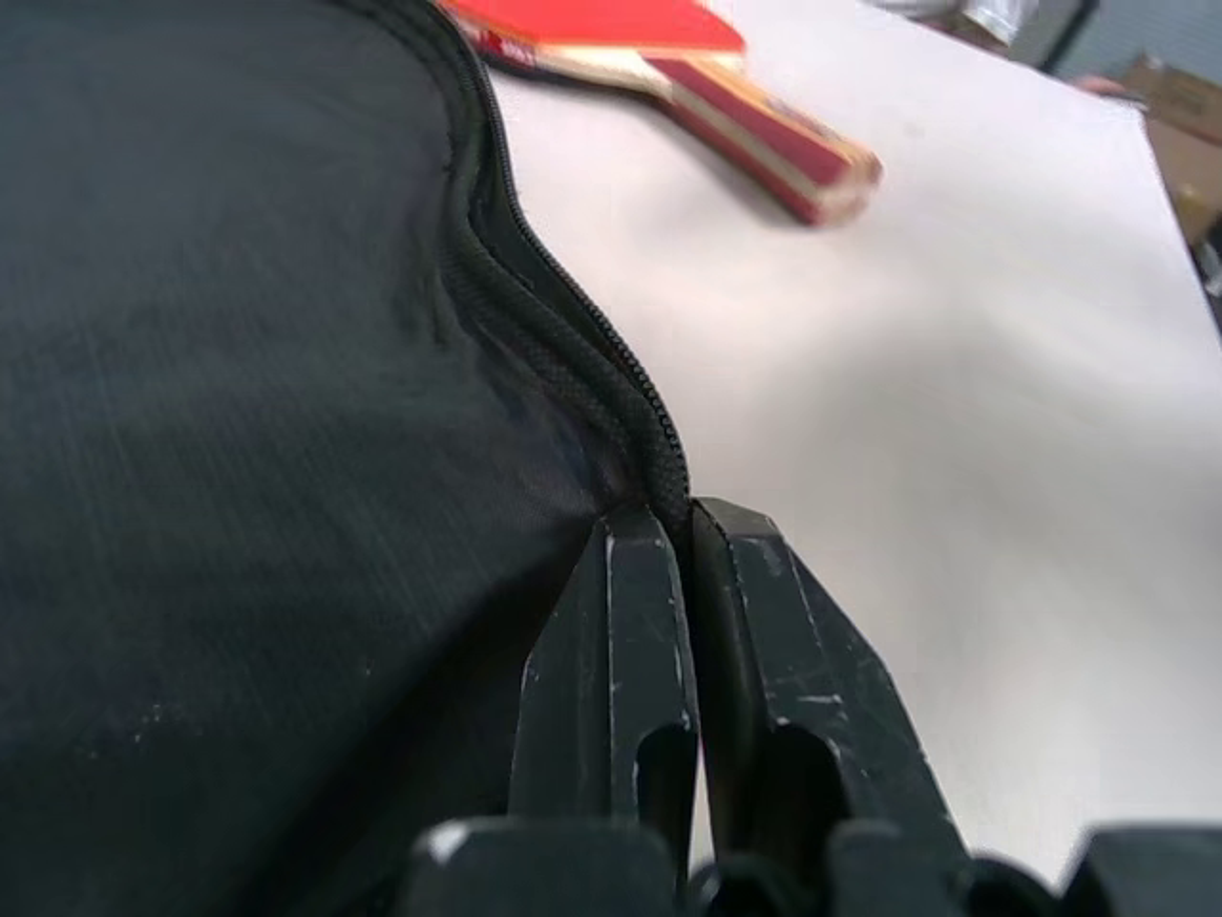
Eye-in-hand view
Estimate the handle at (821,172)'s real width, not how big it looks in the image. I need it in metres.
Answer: 0.028 m
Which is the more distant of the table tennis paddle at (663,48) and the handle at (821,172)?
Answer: the table tennis paddle
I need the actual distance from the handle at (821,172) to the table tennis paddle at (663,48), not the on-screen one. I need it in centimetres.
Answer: 10.0 cm
